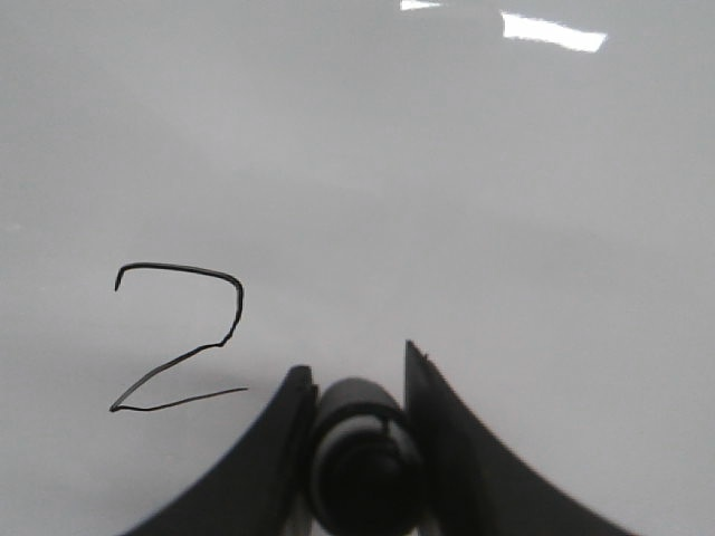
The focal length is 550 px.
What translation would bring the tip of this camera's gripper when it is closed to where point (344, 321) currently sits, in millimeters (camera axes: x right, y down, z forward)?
(-7, -3, 121)

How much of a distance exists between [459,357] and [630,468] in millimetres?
92

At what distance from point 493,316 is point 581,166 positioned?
74 mm

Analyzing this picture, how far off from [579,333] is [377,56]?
14.7 cm

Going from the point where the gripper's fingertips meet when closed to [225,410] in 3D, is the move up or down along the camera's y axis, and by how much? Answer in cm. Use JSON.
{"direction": "down", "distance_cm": 3.9}

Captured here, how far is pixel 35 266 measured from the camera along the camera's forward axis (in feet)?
0.795

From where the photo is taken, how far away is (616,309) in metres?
0.238

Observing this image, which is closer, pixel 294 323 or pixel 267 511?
pixel 267 511

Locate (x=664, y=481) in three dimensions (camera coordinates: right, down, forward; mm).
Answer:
(137, 100, 245)

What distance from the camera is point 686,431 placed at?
0.239 meters

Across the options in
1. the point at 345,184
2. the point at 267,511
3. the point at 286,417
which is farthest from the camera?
the point at 345,184

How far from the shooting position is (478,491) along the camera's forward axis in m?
0.069

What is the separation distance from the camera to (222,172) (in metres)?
0.235

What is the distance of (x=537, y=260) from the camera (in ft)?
0.775

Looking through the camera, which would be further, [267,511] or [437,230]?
[437,230]

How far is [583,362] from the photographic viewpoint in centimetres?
23.9

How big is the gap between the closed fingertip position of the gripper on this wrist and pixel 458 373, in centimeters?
13.1

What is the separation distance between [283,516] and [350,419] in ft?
0.078

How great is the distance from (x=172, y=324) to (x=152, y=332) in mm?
10

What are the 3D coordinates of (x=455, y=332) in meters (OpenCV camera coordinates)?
(0.044, 0.033, 0.237)

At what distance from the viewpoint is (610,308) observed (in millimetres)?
238

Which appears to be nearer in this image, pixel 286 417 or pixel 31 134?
pixel 286 417

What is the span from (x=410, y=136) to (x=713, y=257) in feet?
0.457

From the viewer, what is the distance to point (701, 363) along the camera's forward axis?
0.238m

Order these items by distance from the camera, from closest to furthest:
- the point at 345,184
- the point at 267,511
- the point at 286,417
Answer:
the point at 267,511, the point at 286,417, the point at 345,184

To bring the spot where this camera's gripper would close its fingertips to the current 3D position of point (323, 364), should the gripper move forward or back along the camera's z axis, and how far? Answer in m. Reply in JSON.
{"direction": "forward", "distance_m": 0.125}

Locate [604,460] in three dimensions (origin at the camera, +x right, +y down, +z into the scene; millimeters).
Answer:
(111, 91, 245)
